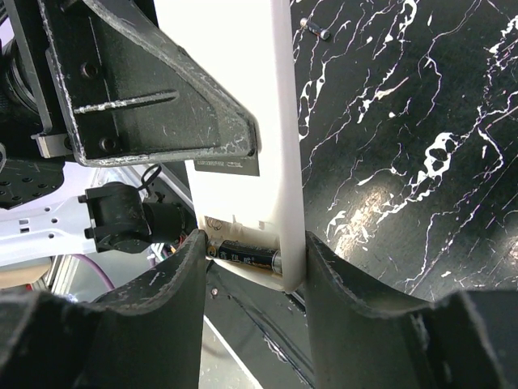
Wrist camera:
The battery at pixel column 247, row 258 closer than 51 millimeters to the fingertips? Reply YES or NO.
YES.
